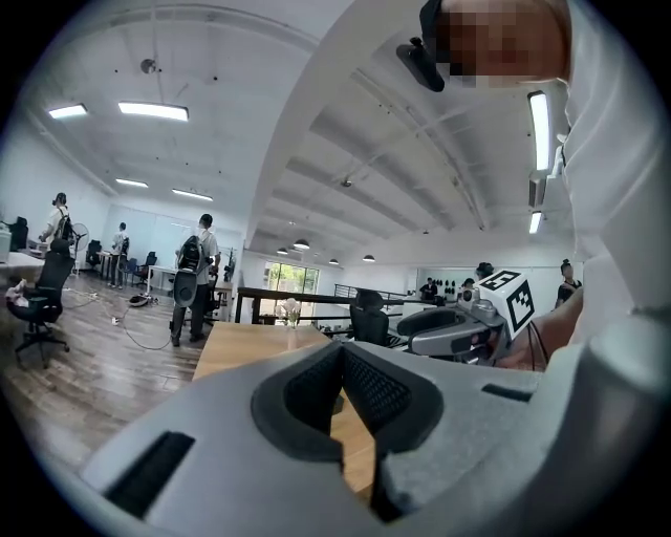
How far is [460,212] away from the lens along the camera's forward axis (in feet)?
13.103

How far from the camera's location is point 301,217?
593.6 cm

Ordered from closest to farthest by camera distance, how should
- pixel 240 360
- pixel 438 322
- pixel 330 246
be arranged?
pixel 438 322 < pixel 240 360 < pixel 330 246

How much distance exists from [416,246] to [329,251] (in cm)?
361.8

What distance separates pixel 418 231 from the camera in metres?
5.981

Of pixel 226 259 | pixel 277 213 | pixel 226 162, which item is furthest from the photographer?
pixel 277 213

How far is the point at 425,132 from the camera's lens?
165.6 cm

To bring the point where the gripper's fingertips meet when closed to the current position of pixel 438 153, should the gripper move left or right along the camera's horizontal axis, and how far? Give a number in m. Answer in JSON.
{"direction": "right", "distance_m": 1.620}

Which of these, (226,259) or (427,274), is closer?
(226,259)

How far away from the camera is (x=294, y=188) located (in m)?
4.303

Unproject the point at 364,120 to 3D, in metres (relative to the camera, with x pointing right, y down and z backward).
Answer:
(0.417, -2.296, -1.941)

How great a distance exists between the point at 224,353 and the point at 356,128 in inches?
127.60

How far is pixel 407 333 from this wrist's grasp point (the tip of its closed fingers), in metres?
0.152

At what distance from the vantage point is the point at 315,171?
3.524 m

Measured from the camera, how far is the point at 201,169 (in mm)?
3200

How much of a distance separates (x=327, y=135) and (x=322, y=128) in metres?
0.151

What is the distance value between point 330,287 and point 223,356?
18.407 feet

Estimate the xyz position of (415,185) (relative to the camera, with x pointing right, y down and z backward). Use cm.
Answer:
(190.8, -198.8, -340.2)

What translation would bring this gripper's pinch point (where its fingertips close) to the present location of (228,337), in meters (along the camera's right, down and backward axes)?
(-0.663, 0.373, -0.678)

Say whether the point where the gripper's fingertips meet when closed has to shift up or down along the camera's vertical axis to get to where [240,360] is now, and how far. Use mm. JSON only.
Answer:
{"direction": "down", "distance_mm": 383}

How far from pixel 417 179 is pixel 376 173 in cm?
97.0

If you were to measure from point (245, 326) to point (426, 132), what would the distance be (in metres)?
3.090

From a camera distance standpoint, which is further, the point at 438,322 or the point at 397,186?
the point at 397,186

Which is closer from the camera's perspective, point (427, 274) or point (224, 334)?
point (224, 334)

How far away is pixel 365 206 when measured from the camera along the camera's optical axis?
4.868m

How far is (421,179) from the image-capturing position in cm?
314.4

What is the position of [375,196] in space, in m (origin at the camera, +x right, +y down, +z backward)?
(1.129, -2.062, -4.400)
